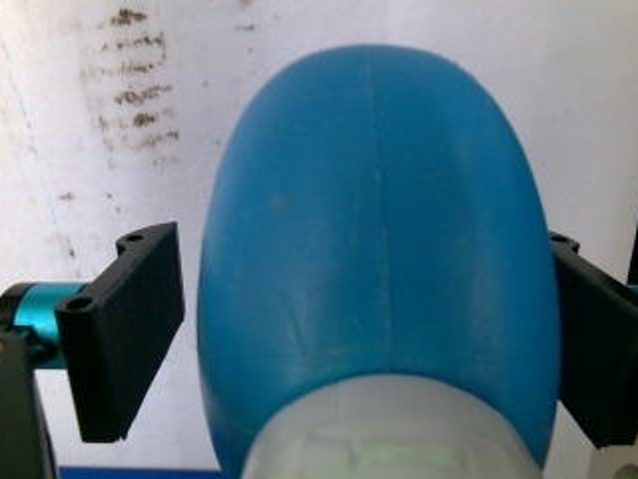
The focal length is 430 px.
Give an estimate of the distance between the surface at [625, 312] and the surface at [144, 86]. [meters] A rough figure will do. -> 0.20 meters
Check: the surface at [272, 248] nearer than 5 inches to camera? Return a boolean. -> True
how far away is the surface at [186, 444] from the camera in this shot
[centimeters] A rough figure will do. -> 27 centimeters
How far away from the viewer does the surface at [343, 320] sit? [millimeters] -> 61 millimeters
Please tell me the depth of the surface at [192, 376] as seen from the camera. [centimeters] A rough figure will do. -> 25 centimeters
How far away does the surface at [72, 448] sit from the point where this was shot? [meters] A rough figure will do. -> 0.27 meters
